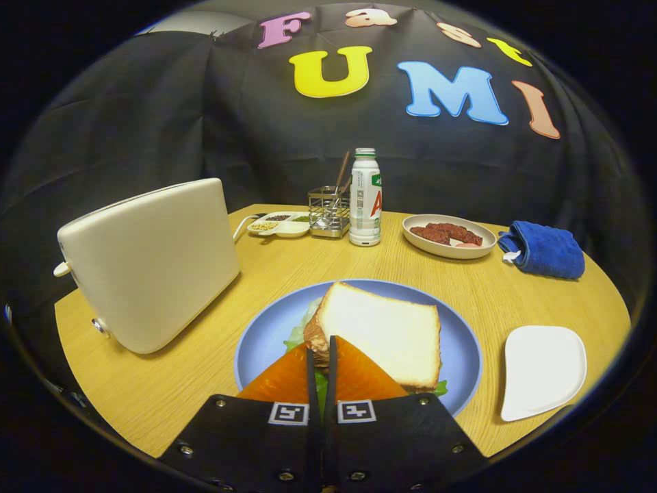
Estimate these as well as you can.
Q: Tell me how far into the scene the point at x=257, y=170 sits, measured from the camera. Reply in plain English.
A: I'd say 829 millimetres.
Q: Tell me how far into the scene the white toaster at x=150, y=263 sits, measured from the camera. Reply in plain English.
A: I'd say 160 millimetres.
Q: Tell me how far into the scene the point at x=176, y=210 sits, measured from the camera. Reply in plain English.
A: I'd say 187 millimetres.
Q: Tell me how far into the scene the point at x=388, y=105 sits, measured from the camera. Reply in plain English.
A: I'd say 581 millimetres.
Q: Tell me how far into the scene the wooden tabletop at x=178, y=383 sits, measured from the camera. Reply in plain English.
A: I'd say 134 millimetres.
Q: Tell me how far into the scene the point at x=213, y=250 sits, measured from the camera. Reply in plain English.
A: I'd say 251 millimetres.
